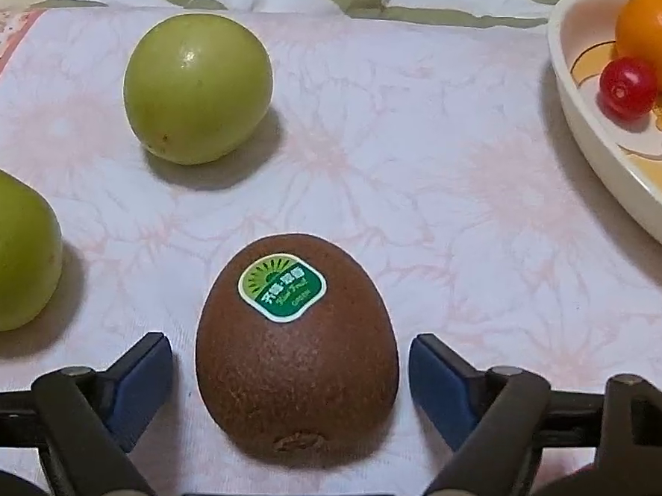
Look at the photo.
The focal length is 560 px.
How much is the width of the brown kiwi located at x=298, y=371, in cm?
5.0

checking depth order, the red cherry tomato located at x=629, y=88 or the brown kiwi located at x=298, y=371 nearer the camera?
brown kiwi

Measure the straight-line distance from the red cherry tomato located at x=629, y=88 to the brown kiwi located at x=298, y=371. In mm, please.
199

